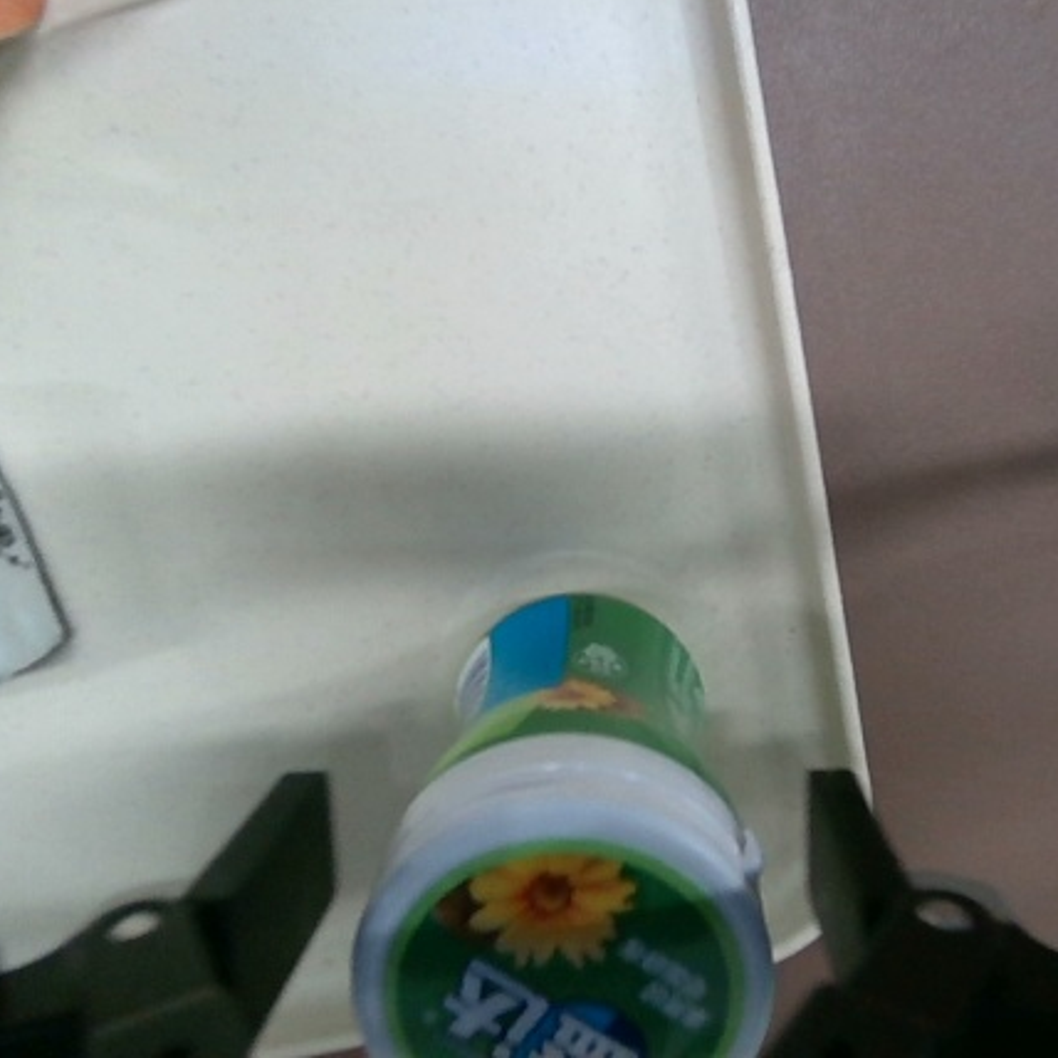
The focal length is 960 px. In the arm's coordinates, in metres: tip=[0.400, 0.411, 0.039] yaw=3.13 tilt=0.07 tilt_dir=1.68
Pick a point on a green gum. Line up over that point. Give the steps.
Green gum: pixel (572, 861)
Where the gripper would land: (576, 793)
Error right in the picture ~ 0.002 m
Error up in the picture ~ 0.013 m, after correcting for the viewing angle (in raw pixels, the point is below the landing spot)
Picture right, in the arm's axes = (cos(yaw), sin(yaw)) = (cos(3.13), sin(3.13)) = (-1.000, 0.012)
Picture up, in the arm's axes = (-sin(yaw), cos(yaw)) = (-0.012, -1.000)
Move = error right * picture right + error up * picture up = 0.002 * (-1.000, 0.012) + 0.013 * (-0.012, -1.000) = (-0.002, -0.013) m
Goal = tip + move = (0.400, 0.411) + (-0.002, -0.013) = (0.398, 0.398) m
Length of the move = sqrt((-0.002)**2 + (-0.013)**2) = 0.013 m
Lined up before the move (within 0.02 m)? 0.013 < 0.02, so yes
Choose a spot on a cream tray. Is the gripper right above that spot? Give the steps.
Cream tray: pixel (330, 245)
Where the gripper would land: (576, 793)
Error right in the picture ~ -0.047 m
Error up in the picture ~ 0.089 m
Picture right, in the arm's axes = (cos(yaw), sin(yaw)) = (cos(3.13), sin(3.13)) = (-1.000, 0.012)
Picture up, in the arm's axes = (-sin(yaw), cos(yaw)) = (-0.012, -1.000)
Move = error right * picture right + error up * picture up = -0.047 * (-1.000, 0.012) + 0.089 * (-0.012, -1.000) = (0.046, -0.090) m
Goal = tip + move = (0.400, 0.411) + (0.046, -0.090) = (0.446, 0.321) m
Length of the move = sqrt(0.046**2 + (-0.090)**2) = 0.101 m
Lined up (within 0.02 m)? 0.101 >= 0.02, so no
